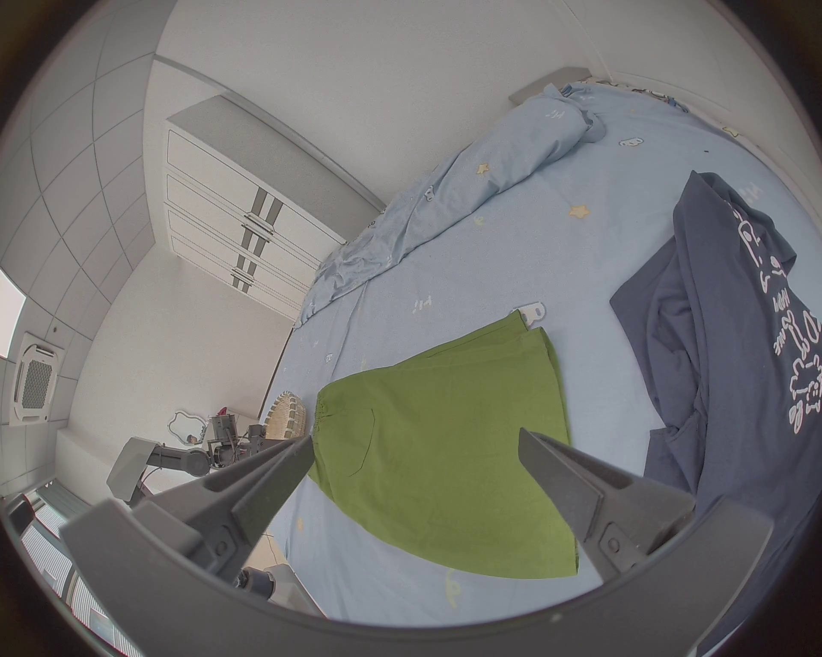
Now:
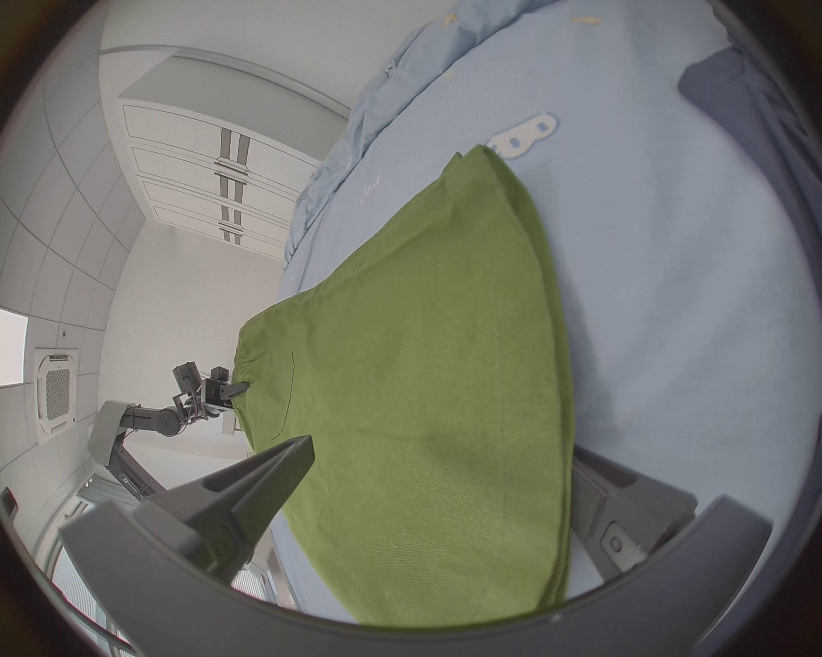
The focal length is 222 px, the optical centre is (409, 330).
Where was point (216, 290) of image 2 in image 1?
[215, 332]
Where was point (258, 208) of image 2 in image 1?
[275, 265]
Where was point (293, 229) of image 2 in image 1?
[316, 297]
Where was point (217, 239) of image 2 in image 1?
[224, 282]
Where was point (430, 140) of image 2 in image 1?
[473, 290]
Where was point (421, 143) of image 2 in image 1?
[465, 288]
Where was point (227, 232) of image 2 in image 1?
[237, 279]
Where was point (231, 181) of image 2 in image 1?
[255, 236]
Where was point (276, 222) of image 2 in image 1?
[289, 280]
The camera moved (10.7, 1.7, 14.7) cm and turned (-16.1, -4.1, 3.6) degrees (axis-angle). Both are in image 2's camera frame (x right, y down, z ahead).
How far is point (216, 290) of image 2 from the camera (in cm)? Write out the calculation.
Same point in image 1: (215, 332)
Lens distortion: too large to triangulate
Depth by eye ≈ 211.0 cm
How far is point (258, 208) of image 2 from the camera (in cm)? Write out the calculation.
Same point in image 1: (275, 265)
Lens distortion: too large to triangulate
Depth by eye ≈ 137.4 cm
